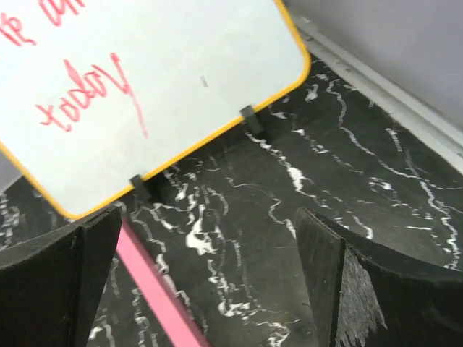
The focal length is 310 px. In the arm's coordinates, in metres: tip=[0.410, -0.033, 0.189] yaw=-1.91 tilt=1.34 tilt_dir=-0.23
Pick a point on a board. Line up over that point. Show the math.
Board: at (98, 84)
Spot straight below the gripper: (291, 267)
Error right in the picture ≈ -0.157 m
Error up in the picture ≈ 0.184 m
Picture right, in the arm's axes = (cos(yaw), sin(yaw)) = (cos(-1.91), sin(-1.91)) = (-0.333, -0.943)
Picture up, in the arm's axes = (-sin(yaw), cos(yaw)) = (0.943, -0.333)
Move = error right × picture right + error up × picture up = -0.157 × (-0.333, -0.943) + 0.184 × (0.943, -0.333) = (0.226, 0.087) m
New position = tip + move = (0.410, -0.033) + (0.226, 0.087) = (0.636, 0.054) m
Distance to move = √(0.226² + 0.087²) = 0.242 m
Lined up before the move (within 0.02 m)? 0.242 ≥ 0.02, so no
